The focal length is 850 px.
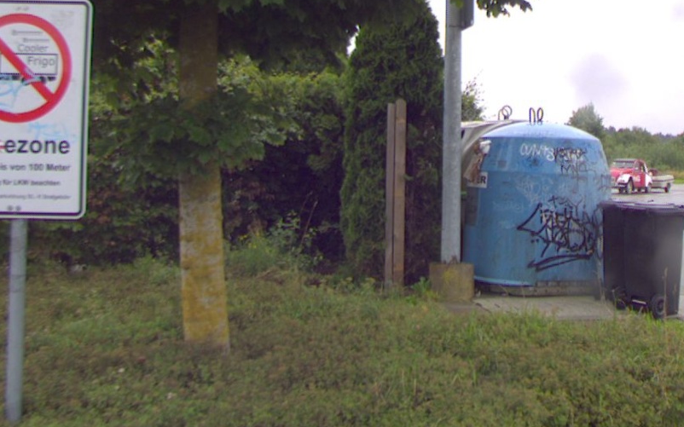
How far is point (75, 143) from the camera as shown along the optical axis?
3.70m

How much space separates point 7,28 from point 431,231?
527 centimetres

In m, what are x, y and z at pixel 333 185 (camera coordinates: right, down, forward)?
(-0.09, -0.32, 9.87)

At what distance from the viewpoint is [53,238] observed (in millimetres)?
8128

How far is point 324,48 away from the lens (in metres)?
4.78

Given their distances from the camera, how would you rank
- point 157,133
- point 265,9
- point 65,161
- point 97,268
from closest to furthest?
point 65,161 < point 157,133 < point 265,9 < point 97,268

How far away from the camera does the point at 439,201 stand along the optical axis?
8.44m

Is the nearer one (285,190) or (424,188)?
(424,188)

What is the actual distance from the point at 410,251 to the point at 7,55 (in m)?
5.22

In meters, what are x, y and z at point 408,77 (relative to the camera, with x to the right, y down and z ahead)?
(0.66, -1.27, 8.15)

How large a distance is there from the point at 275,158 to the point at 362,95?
5.98ft

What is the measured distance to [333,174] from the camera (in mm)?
9818

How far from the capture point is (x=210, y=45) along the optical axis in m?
4.70

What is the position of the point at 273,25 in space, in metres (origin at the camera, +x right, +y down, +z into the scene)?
(-0.35, -0.93, 4.36)

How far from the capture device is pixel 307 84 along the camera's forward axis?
9.79m

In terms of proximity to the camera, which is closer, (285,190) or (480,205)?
(480,205)

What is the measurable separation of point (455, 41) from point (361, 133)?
130 centimetres

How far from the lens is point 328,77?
9.73 m

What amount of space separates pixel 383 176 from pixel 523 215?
54.7 inches

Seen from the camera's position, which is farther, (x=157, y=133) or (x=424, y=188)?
(x=424, y=188)

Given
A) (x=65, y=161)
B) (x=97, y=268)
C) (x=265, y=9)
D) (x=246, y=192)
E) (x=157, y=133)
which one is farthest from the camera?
(x=246, y=192)

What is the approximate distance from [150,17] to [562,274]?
16.2 feet

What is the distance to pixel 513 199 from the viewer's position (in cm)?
792
